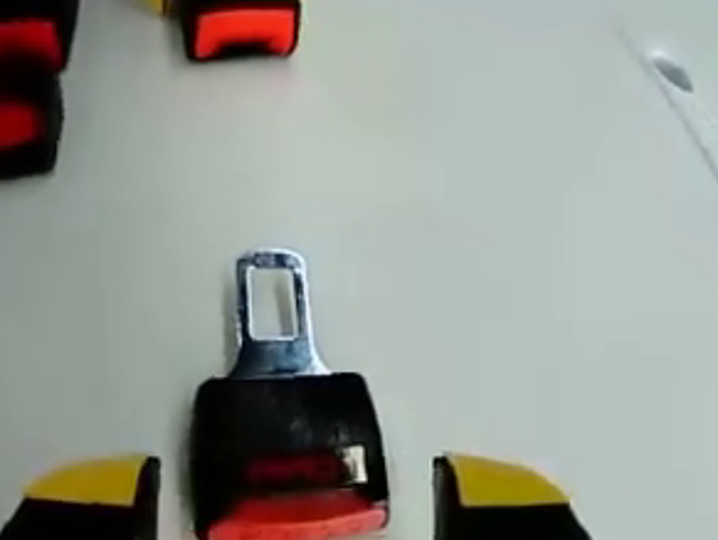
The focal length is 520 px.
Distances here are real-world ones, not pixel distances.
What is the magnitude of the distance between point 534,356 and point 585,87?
179mm

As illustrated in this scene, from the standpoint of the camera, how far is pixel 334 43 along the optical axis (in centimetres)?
23.2

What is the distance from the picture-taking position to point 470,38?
26.5cm

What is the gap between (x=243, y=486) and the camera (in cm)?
11.3

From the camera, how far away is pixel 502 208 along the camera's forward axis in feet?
0.687

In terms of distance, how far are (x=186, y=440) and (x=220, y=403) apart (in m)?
0.028

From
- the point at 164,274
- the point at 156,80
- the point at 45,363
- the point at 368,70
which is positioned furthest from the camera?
the point at 368,70

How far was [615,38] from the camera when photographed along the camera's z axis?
32.3 cm

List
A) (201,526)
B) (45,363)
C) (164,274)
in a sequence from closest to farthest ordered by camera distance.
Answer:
1. (201,526)
2. (45,363)
3. (164,274)

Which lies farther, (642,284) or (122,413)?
(642,284)

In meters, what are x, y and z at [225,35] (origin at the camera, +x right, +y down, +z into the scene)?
(-0.053, -0.097, 0.194)

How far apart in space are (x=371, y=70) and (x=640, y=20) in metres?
0.292

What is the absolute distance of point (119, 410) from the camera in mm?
136

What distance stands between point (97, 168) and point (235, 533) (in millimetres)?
134

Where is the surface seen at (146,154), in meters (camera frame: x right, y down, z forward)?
(-0.078, -0.043, 0.178)

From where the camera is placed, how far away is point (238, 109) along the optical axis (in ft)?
0.651

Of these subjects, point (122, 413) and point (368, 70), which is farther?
point (368, 70)

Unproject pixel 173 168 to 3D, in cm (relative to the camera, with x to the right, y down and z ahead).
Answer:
(-6.7, -3.7, 17.8)

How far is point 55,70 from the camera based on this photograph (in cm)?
17.3

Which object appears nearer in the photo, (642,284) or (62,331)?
(62,331)

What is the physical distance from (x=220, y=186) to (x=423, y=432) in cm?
11.0

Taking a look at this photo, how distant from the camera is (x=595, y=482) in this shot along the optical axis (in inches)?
6.50

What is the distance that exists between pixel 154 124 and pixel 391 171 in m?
0.095
